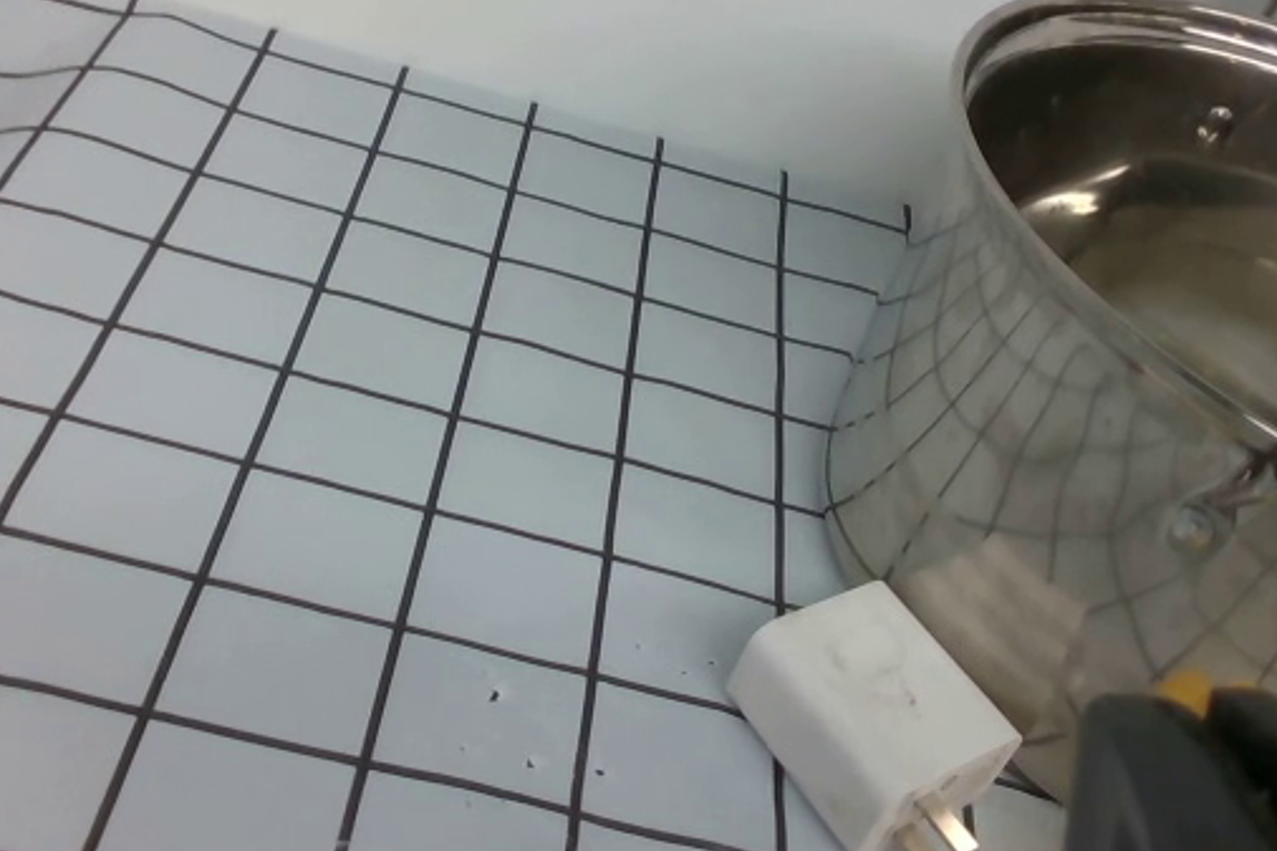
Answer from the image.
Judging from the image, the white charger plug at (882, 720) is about 0.071 m long.
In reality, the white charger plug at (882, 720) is 0.048 m wide.
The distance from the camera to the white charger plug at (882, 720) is 0.346 m.
